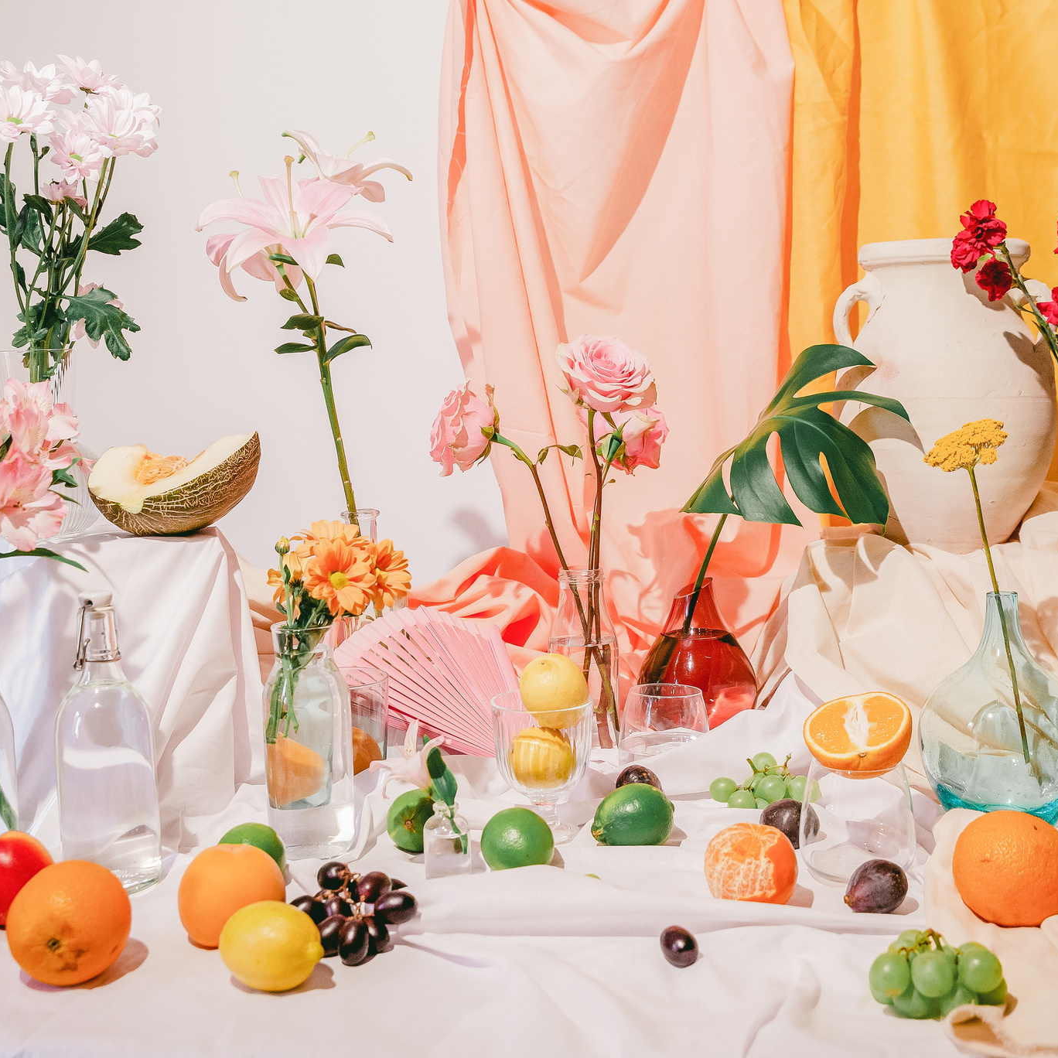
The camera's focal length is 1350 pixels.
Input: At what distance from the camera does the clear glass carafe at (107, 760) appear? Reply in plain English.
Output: 0.97 metres from the camera.
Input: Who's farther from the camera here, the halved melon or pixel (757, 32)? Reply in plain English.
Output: It's pixel (757, 32).
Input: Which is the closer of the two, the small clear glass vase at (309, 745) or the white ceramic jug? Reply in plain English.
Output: It looks like the small clear glass vase is nearer.
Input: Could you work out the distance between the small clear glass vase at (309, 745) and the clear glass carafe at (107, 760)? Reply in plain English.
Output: I'd say 0.14 metres.
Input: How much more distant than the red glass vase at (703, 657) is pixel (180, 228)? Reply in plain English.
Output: Looks like 0.45 metres.
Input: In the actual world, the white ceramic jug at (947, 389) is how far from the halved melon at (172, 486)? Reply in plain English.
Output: About 0.69 metres.
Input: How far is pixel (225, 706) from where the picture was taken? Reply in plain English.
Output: I'd say 1.14 metres.
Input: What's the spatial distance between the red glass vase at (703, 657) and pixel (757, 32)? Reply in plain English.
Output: Close to 0.68 metres.
